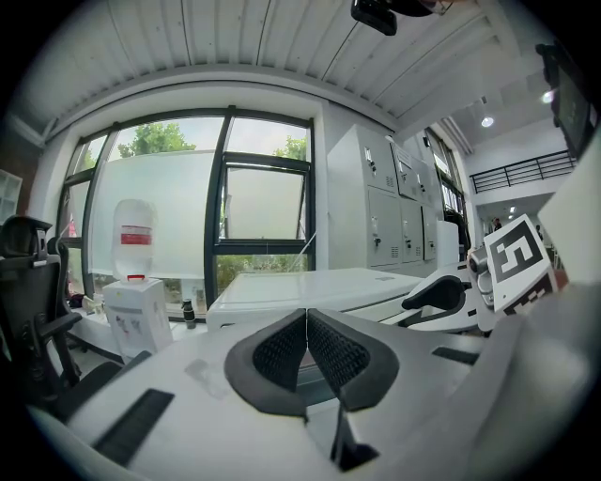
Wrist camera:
### Quick sanity check: the spot at [312, 306] more than 0.28 m out from the camera? True or false?
False.

### Quick sanity check: the oven at [309, 286] more than 0.42 m out from the camera? True or false?
False.

### Quick sanity check: the spot at [269, 256] more than 0.57 m out from the camera? True or false?
True.

### Quick sanity check: the spot at [330, 111] more than 0.9 m out from the camera? True or false?
True.

### Quick sanity check: the spot at [192, 291] more than 1.9 m out from the camera? True or false?
False.

